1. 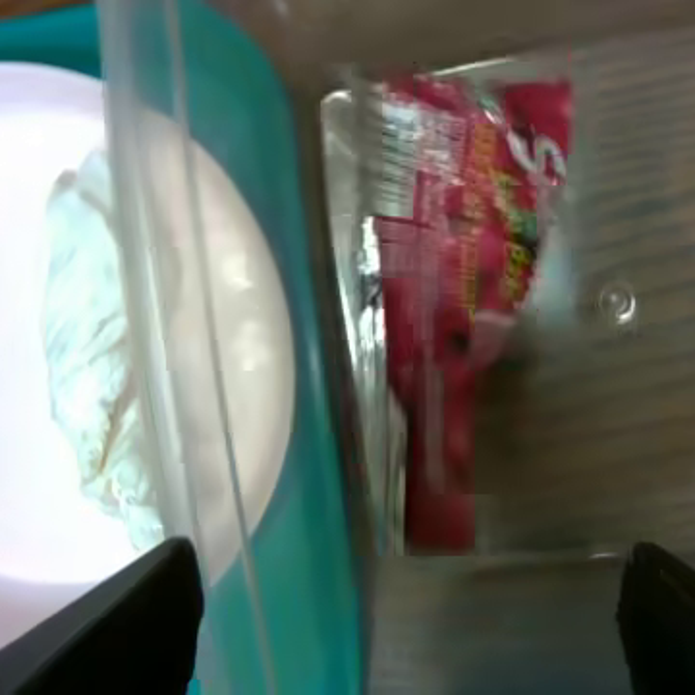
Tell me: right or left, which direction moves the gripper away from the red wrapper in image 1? left
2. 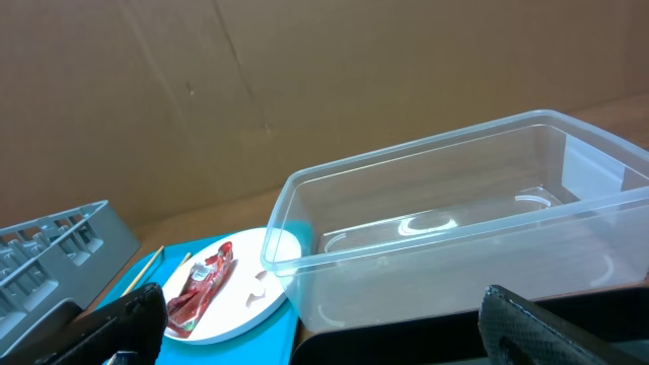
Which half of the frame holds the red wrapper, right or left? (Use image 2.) left
